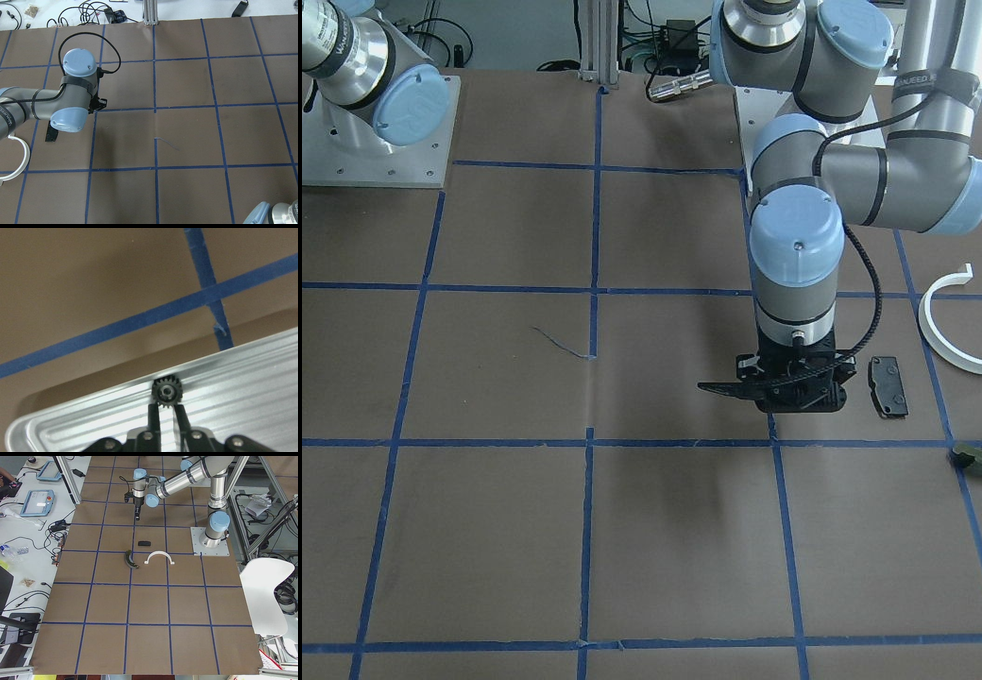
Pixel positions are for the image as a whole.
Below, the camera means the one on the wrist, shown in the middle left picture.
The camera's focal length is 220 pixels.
* **alignment offset from the gripper axis to the ribbed metal tray at <242, 382>:** 5.4 cm to the right; 2.8 cm up
